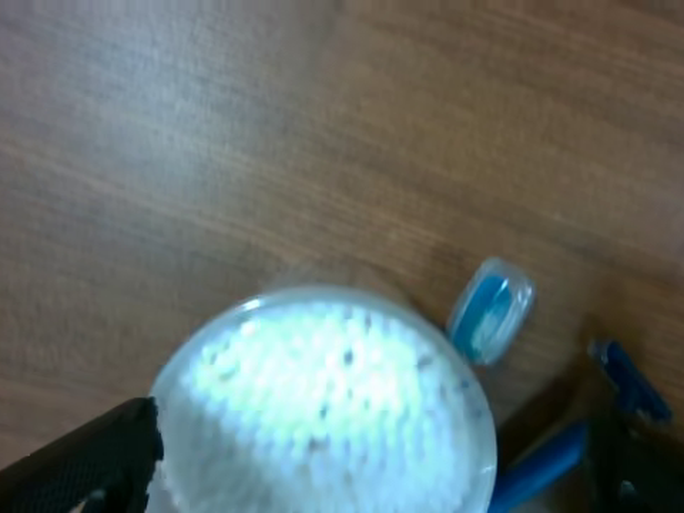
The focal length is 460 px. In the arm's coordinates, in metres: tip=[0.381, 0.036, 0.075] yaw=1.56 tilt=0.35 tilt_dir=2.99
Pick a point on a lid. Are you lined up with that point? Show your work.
Lid: pixel (329, 399)
Going straight down, the gripper lands at: (359, 319)
Error right in the picture ≈ -0.009 m
Error up in the picture ≈ 0.001 m
Picture right, in the arm's axes = (cos(yaw), sin(yaw)) = (cos(1.56), sin(1.56)) = (0.011, 1.000)
Picture up, in the arm's axes = (-sin(yaw), cos(yaw)) = (-1.000, 0.011)
Move = error right · picture right + error up · picture up = -0.009 · (0.011, 1.000) + 0.001 · (-1.000, 0.011) = (-0.001, -0.009) m
Target = tip + move = (0.381, 0.036) + (-0.001, -0.009) = (0.380, 0.027) m
Distance to move = √((-0.001)² + (-0.009)²) = 0.009 m
Lined up (within 0.02 m)? 0.009 < 0.02, so yes
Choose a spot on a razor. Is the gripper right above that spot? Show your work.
Razor: pixel (629, 378)
Going straight down, the gripper lands at: (359, 319)
Error right in the picture ≈ 0.107 m
Error up in the picture ≈ -0.023 m
Picture right, in the arm's axes = (cos(yaw), sin(yaw)) = (cos(1.56), sin(1.56)) = (0.011, 1.000)
Picture up, in the arm's axes = (-sin(yaw), cos(yaw)) = (-1.000, 0.011)
Move = error right · picture right + error up · picture up = 0.107 · (0.011, 1.000) + (-0.023) · (-1.000, 0.011) = (0.024, 0.107) m
Target = tip + move = (0.381, 0.036) + (0.024, 0.107) = (0.405, 0.143) m
Distance to move = √(0.024² + 0.107²) = 0.110 m
Lined up (within 0.02 m)? 0.110 ≥ 0.02, so no
